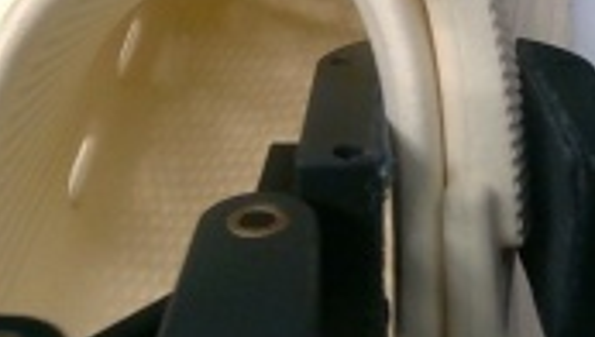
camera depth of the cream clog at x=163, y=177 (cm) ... 16.4
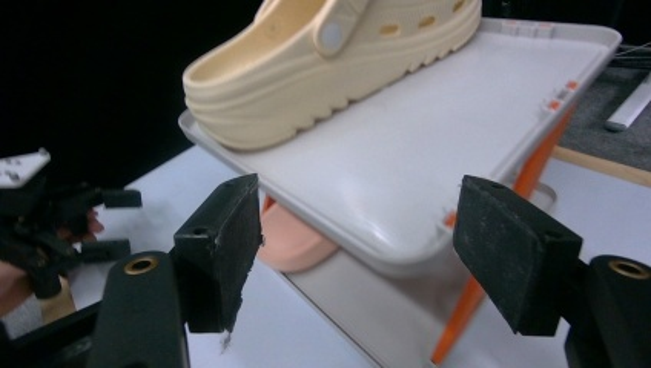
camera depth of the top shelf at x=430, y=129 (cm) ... 21.0
